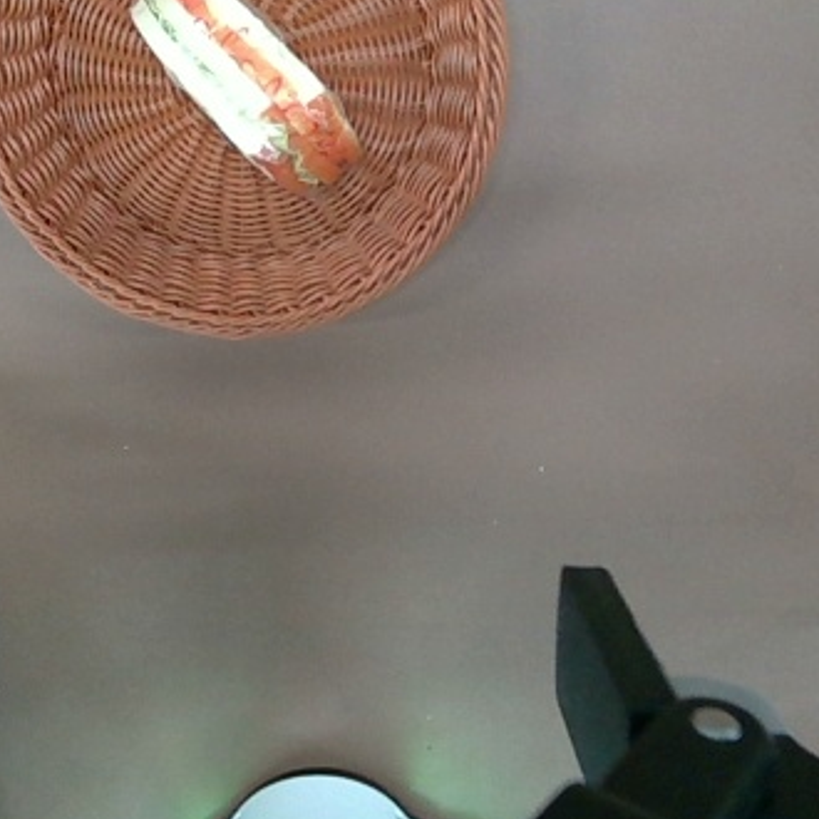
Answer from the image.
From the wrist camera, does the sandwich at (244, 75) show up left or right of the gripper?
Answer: left
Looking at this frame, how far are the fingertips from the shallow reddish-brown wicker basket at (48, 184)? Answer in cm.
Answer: 43.5
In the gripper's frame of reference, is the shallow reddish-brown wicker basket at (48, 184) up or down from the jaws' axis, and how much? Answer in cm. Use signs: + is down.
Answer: -3.8
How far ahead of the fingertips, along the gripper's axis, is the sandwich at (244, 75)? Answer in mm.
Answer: 325
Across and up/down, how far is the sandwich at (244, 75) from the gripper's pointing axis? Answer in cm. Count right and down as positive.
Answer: [-3.9, -9.6]
